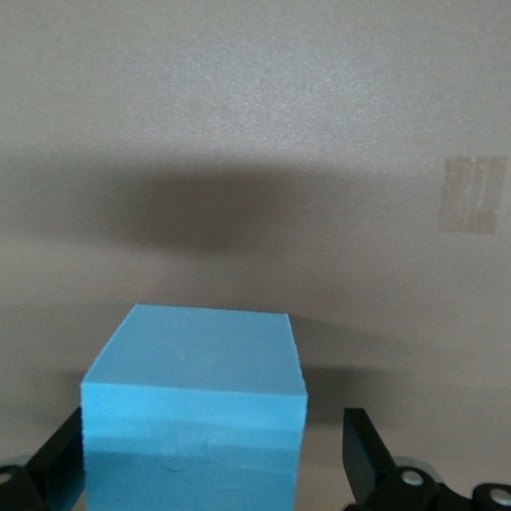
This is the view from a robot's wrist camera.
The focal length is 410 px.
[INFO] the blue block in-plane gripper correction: 0.4 centimetres to the left, then 3.1 centimetres up
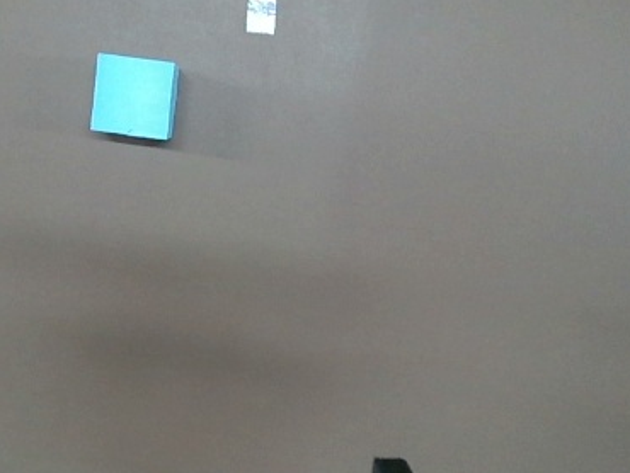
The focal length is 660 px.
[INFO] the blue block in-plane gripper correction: 6.0 centimetres to the left, then 13.7 centimetres up
